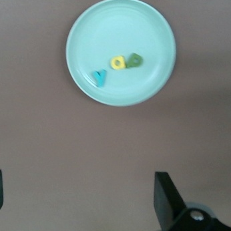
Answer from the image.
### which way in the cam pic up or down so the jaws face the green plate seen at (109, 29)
up

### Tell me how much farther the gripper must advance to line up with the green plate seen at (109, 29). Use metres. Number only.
0.334

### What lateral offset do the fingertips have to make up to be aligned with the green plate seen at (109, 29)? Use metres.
0.036 right

